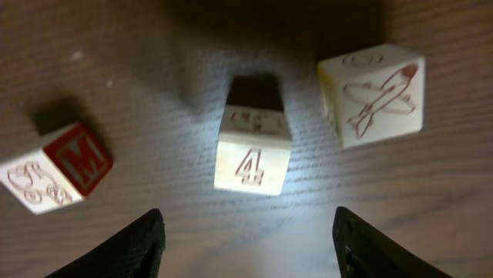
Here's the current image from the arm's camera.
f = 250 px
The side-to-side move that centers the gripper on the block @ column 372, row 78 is 1.8 inches to the right.
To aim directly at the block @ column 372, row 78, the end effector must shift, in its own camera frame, up.
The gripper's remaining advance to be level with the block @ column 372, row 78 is 0.6 inches.
